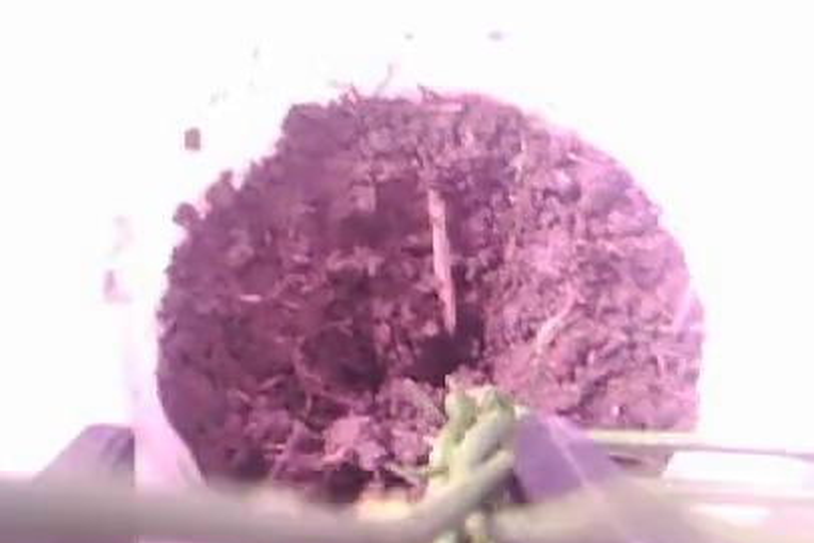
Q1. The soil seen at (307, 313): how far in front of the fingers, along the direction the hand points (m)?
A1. 0.060 m

